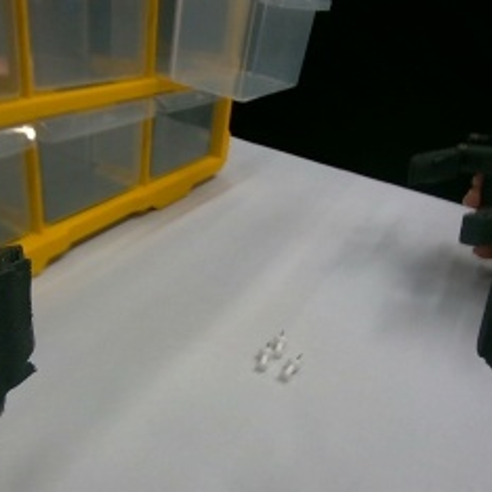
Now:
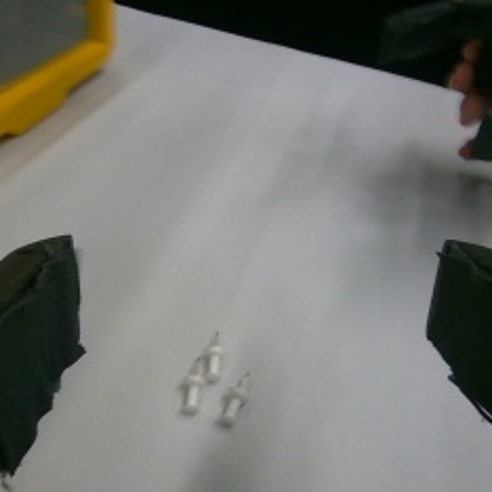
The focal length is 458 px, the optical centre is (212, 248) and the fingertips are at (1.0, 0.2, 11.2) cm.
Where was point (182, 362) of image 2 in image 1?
[258, 344]
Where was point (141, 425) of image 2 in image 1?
[229, 371]
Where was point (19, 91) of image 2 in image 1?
[164, 181]
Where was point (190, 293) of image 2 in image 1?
[267, 308]
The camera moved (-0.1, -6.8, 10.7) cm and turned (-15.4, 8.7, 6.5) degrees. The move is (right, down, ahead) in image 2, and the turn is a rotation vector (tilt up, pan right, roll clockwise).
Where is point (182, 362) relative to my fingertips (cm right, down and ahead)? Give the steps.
In image 1: (258, 344)
Lens distortion: small
Without the rotation = (258, 344) rotated by (15.4, -8.7, -6.5) degrees = (191, 218)
Disparity in y = 218 - 362 = -144 px
Pixels from centre = 218 - 248 = -30 px
Depth = (focal length * move down - pixels from centre * move ahead) / disparity = (458 * (-6.8) - (-30) * 10.7) / (-144) = (-3114.4 - (-321)) / (-144) = -2793.4 / (-144) = 19.4 cm
Right of the camera = (x - centre x) * depth / focal length = (182 - 212) * 19.4 / 458 = -1.3 cm
Down from the camera = (y - centre y) * depth / focal length = (362 - 248) * 19.4 / 458 = 4.8 cm
Offset = (right, down, depth) - fingertips = (-1.3, 4.8, 19.4) - (1.0, 0.2, 11.2) = (-2.3, 4.6, 8.2) cm
Between the fingers? no
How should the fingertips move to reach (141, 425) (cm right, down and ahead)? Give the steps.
In image 1: (229, 371)
Lens distortion: small
Without the rotation = (229, 371) rotated by (15.4, -8.7, -6.5) degrees = (166, 247)
Disparity in y = 247 - 425 = -178 px
Pixels from centre = 247 - 248 = -1 px
Depth = (focal length * move down - pixels from centre * move ahead) / disparity = (458 * (-6.8) - (-1) * 10.7) / (-178) = (-3114.4 - (-10.7)) / (-178) = -3103.7 / (-178) = 17.4 cm
Right of the camera = (x - centre x) * depth / focal length = (141 - 212) * 17.4 / 458 = -2.7 cm
Down from the camera = (y - centre y) * depth / focal length = (425 - 248) * 17.4 / 458 = 6.7 cm
Offset = (right, down, depth) - fingertips = (-2.7, 6.7, 17.4) - (1.0, 0.2, 11.2) = (-3.7, 6.5, 6.2) cm
Between the fingers? no
